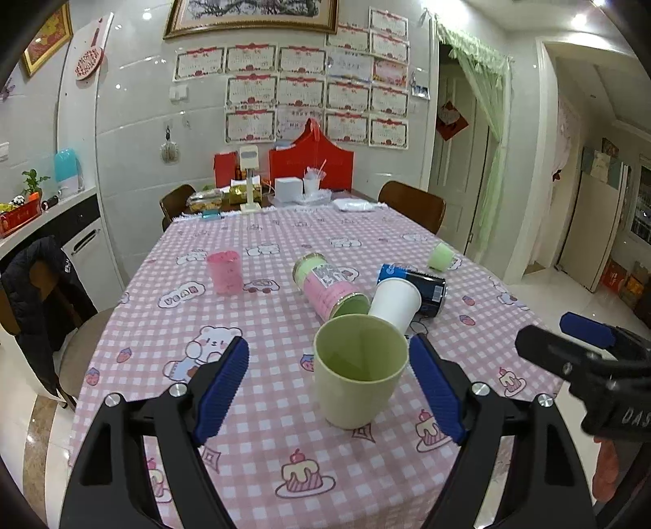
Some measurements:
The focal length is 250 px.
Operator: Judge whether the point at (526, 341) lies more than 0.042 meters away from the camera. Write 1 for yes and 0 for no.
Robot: 1
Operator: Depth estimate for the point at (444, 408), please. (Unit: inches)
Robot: 2.8 inches, roughly.
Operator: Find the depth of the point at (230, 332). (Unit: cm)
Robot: It's about 34.0 centimeters away.
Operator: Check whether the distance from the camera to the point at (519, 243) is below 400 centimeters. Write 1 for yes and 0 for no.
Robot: 1
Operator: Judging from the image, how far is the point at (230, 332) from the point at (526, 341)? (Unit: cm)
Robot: Just about 34.8 centimeters.
